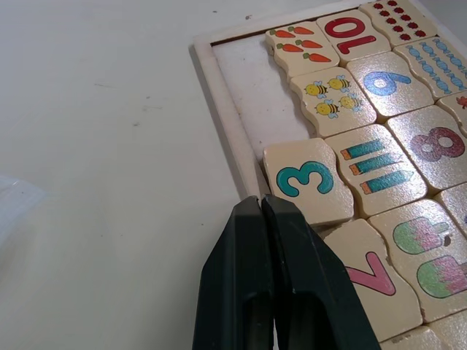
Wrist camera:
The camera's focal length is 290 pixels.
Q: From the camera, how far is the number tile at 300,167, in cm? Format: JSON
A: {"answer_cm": 11.3}
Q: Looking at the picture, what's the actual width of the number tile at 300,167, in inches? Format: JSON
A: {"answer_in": 1.1}
